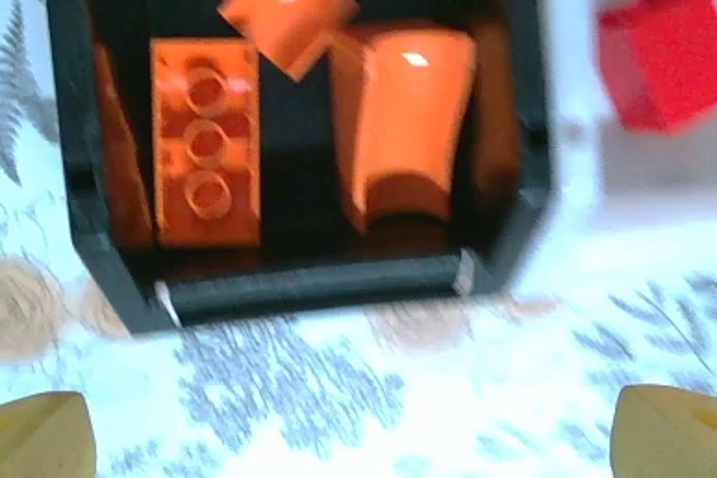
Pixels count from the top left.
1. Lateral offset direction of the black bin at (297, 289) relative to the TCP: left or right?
left
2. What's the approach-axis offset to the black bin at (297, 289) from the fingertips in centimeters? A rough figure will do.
11 cm
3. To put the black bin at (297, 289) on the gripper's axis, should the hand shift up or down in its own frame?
down
